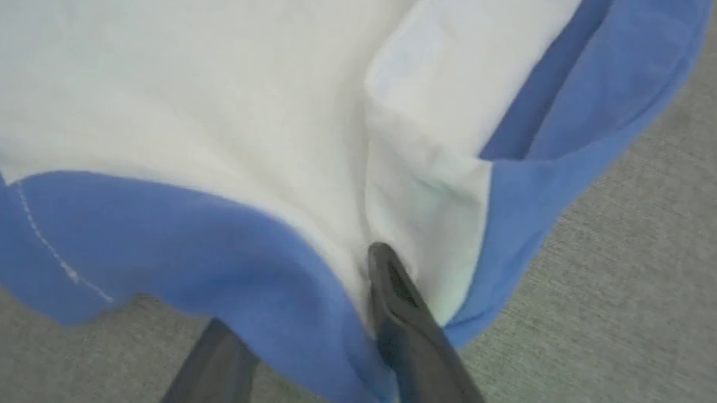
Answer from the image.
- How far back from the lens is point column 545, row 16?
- 0.138 meters.
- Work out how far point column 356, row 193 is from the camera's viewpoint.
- 0.125 meters.
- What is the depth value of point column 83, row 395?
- 0.096 meters.
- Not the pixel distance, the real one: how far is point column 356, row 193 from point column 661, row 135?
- 0.104 meters.
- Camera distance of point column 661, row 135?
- 0.138 meters.
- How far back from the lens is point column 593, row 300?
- 0.117 meters.
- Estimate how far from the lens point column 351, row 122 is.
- 0.132 meters.
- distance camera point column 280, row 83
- 0.132 meters.
